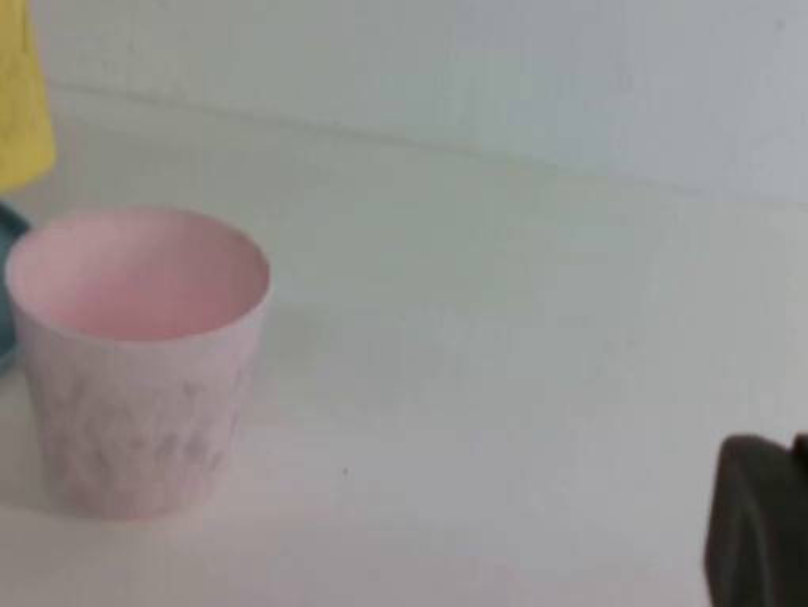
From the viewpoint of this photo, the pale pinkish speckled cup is 33.5 cm away.
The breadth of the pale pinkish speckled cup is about 6.8 cm.
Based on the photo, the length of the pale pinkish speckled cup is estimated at 10.2 cm.
